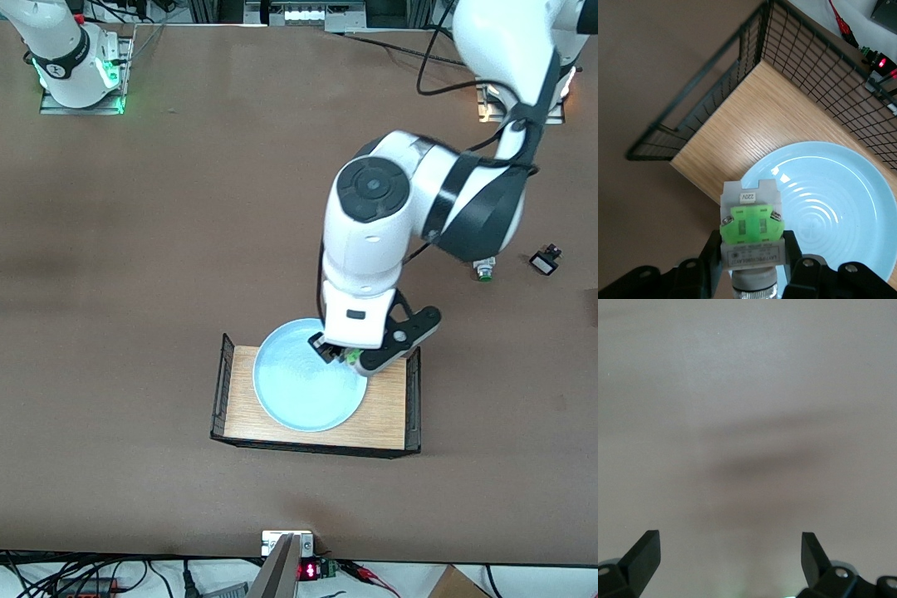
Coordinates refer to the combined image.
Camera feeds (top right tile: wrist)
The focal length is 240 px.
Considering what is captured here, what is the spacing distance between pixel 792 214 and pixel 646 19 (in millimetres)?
400

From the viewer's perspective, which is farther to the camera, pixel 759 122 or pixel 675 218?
pixel 675 218

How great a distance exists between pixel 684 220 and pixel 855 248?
272 mm

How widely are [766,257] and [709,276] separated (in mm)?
32

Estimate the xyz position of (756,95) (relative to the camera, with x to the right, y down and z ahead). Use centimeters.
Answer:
(1.0, -5.9, 26.2)

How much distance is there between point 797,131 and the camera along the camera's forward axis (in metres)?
0.260

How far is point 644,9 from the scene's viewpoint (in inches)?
16.70

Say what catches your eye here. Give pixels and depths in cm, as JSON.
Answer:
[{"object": "pale blue plate", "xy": [836, 212], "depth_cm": 25.4}, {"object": "red button", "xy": [752, 227], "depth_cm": 13.7}]

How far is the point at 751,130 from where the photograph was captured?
0.259 metres

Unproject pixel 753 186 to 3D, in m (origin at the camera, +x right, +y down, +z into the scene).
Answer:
(0.007, 0.037, 0.244)

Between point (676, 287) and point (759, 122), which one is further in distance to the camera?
point (759, 122)

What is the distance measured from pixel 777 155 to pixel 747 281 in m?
0.131

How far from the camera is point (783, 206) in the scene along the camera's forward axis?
0.252 meters

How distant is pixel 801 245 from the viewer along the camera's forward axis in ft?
0.826

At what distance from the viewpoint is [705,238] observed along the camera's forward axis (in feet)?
1.345

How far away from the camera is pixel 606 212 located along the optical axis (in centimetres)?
40.9

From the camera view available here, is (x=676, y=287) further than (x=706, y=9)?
No

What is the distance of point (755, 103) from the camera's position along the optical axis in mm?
261
